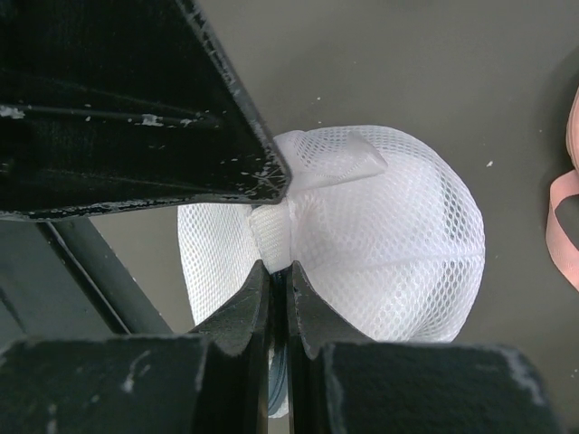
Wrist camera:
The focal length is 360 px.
Can you tell how far point (x=58, y=223) is from the camera?
32.2 cm

whether point (x=119, y=272) is farther from the viewer than point (x=244, y=147)
yes

What's the depth of point (x=554, y=93) in this frame?
30.0 cm

how far apart point (x=119, y=272) and point (x=374, y=37)
30.7 cm

Depth estimate for point (x=42, y=302), please.
30.7 cm

Depth of point (x=4, y=290) from the viewer?
30.8 cm

Report the point-to-point distance between point (x=244, y=147) and point (x=4, y=290).
33.0 cm

